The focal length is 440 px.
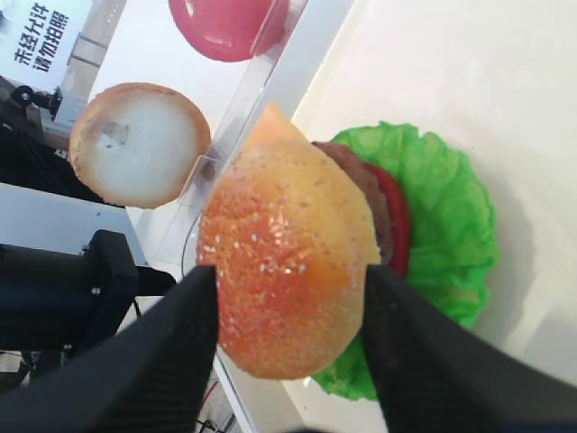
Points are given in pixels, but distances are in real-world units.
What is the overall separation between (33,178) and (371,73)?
1027mm

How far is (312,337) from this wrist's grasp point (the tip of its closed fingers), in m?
0.028

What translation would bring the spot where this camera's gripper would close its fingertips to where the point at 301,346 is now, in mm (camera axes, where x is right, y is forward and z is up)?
(4, 20, -21)

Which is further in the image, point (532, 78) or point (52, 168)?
point (52, 168)

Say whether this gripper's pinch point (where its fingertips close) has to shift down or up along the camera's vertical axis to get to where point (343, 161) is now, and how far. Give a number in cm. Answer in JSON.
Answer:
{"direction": "up", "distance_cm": 4.2}

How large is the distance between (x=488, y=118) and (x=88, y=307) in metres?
0.394

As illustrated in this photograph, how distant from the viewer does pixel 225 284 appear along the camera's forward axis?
6.01 inches

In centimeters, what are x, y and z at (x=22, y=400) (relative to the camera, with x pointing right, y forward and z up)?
(-3.6, 6.0, -2.7)

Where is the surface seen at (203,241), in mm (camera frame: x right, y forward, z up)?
(-33, 167, -15)

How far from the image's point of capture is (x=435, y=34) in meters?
0.212

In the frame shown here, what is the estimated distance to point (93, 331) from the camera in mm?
430

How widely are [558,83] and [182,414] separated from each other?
0.552 ft

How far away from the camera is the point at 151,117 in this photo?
304mm

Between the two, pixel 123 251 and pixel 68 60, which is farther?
pixel 68 60

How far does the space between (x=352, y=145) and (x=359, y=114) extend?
0.146ft

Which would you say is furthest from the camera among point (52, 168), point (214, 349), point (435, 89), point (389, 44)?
point (52, 168)

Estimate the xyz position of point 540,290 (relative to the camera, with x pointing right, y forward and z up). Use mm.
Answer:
(87, 156, -31)

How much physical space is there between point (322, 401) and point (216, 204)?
120 millimetres

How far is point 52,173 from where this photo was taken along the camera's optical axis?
42.11 inches

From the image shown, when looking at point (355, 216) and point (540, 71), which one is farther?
point (540, 71)

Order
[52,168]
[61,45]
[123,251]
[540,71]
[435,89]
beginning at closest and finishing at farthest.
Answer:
[540,71] < [435,89] < [123,251] < [52,168] < [61,45]

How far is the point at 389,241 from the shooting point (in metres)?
0.164

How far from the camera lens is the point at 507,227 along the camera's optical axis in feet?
0.553

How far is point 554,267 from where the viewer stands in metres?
0.154

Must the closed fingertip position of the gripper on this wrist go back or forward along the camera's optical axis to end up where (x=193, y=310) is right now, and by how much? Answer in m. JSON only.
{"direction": "back", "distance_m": 0.025}

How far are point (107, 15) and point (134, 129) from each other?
2.946 m

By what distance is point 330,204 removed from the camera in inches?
5.69
